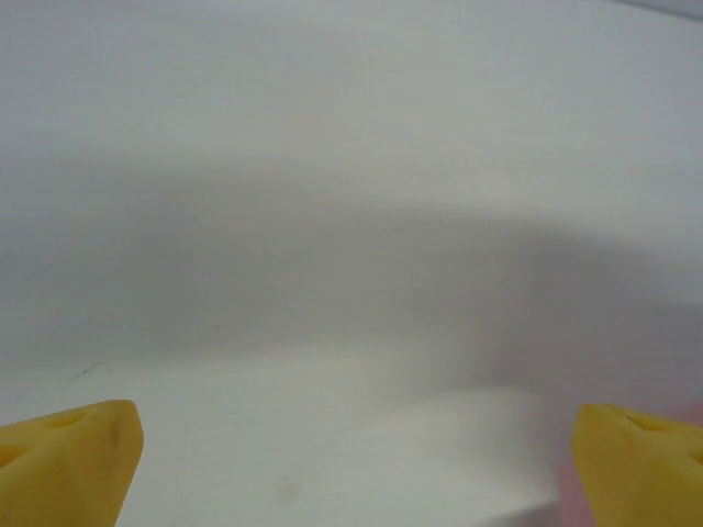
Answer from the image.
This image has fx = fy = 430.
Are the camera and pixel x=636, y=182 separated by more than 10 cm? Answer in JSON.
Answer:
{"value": true}
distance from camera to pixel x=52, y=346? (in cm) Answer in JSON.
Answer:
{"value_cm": 18.0}
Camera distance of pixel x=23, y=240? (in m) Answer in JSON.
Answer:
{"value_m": 0.191}
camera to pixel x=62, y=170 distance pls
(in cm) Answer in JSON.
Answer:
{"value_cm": 20.7}
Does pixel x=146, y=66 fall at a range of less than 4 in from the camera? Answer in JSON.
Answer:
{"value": false}
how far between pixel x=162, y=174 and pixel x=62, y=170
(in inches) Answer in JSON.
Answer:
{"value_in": 1.8}
